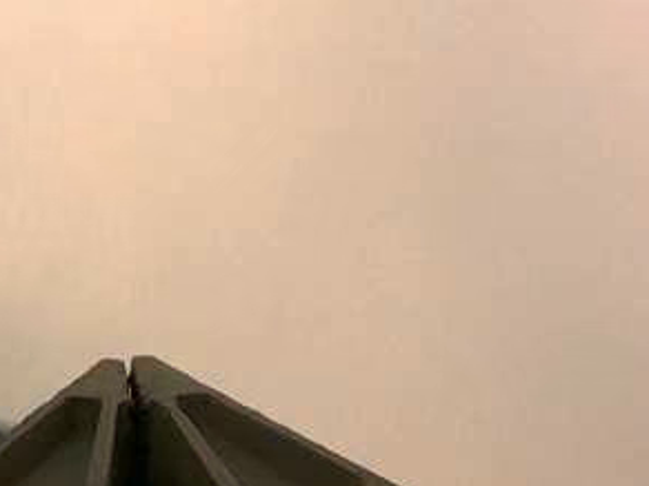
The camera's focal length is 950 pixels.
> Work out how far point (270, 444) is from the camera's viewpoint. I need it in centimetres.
Point (270, 444) sits about 10 centimetres away.
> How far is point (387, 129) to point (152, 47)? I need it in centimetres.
About 16 centimetres apart.
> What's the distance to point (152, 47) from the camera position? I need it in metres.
Point (152, 47) sits about 0.63 metres away.
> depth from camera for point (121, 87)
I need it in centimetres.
61 centimetres from the camera.
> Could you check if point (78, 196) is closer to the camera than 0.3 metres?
no
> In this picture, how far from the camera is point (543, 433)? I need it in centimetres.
50 centimetres or so.
